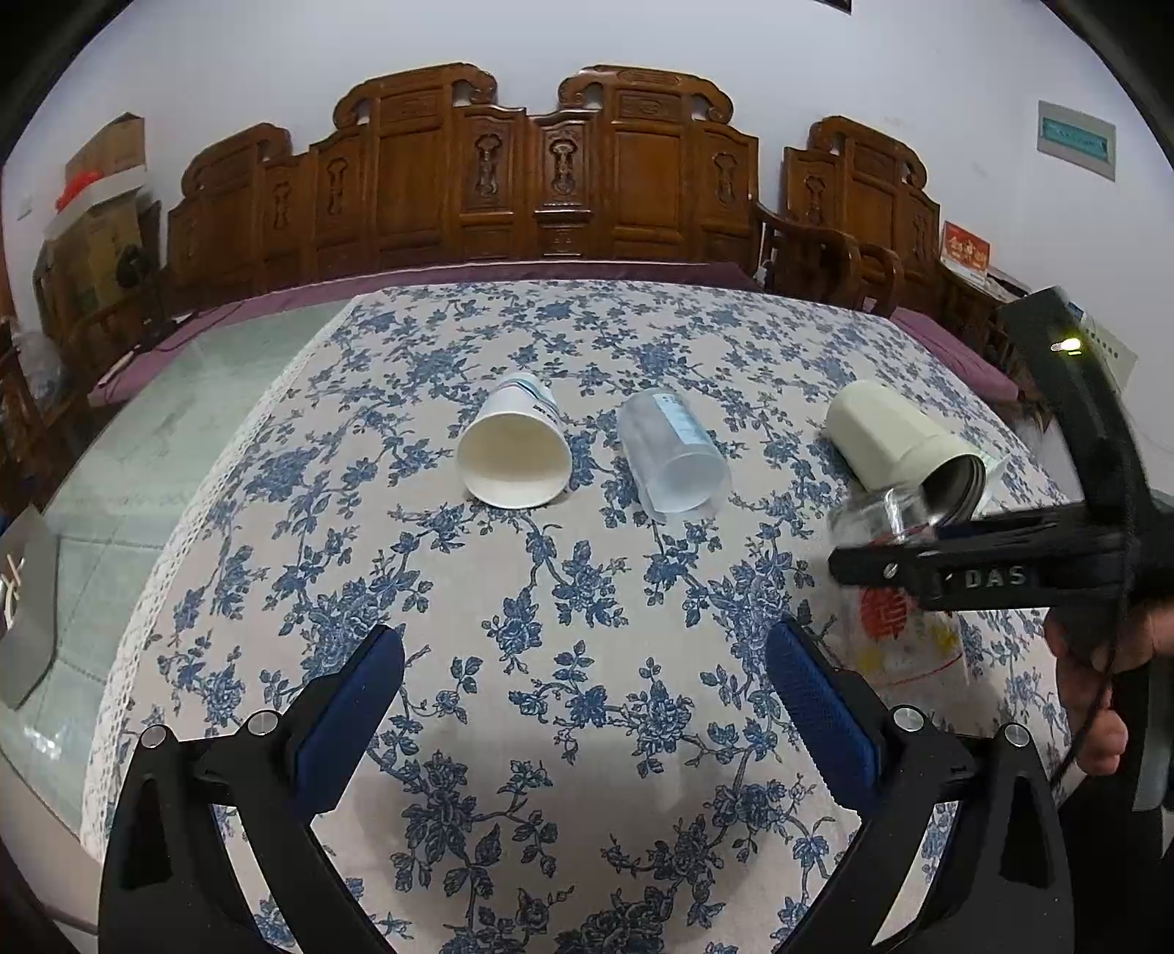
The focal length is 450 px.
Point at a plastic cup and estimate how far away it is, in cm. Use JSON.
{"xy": [676, 459], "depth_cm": 26.3}
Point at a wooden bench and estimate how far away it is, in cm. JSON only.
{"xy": [544, 184], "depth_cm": 105.8}
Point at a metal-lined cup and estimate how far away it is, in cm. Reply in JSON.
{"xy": [907, 452], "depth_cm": 24.5}
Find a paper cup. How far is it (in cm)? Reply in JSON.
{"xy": [514, 452], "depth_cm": 26.8}
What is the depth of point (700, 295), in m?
0.631
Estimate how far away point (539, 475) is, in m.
0.278
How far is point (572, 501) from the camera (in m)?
0.295
